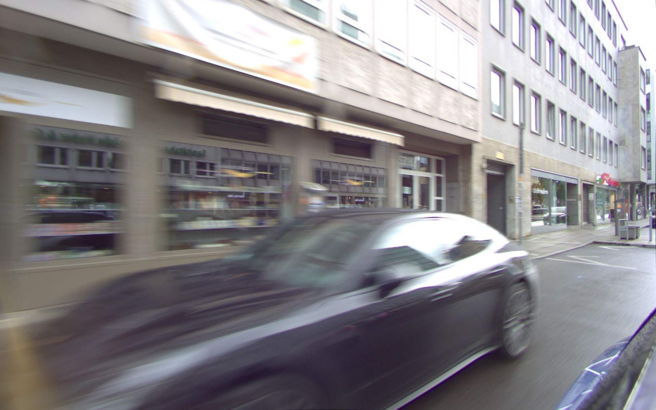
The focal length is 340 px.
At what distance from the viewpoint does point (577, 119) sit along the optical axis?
20.5m

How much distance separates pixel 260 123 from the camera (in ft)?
22.6

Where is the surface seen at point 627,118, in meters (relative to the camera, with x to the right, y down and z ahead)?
(25.92, -6.77, 28.98)

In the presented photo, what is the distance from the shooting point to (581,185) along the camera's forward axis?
20.5m

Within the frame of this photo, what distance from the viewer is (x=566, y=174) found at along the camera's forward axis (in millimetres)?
18582

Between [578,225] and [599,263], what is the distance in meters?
13.9

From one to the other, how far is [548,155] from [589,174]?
7697 mm

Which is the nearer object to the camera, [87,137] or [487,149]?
[87,137]

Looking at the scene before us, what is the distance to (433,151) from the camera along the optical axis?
11.5 metres

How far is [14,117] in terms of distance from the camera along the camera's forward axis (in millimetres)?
4332

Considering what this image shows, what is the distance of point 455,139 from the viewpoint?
442 inches

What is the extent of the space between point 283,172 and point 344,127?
5.55 ft

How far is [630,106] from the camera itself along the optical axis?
28.8 m

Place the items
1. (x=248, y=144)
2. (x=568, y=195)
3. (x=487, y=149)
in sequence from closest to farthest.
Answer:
(x=248, y=144), (x=487, y=149), (x=568, y=195)

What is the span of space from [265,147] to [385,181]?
3.91 m

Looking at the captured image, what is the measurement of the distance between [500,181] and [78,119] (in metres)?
14.9

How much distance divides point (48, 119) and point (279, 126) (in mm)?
3744

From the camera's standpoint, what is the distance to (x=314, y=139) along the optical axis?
7574mm

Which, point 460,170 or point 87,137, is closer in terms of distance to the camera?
point 87,137

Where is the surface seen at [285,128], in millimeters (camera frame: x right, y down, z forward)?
(-798, -1458, 7099)

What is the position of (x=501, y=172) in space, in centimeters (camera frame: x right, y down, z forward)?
(728, -111, 1390)

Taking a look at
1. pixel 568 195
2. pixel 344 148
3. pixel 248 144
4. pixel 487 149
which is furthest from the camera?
pixel 568 195
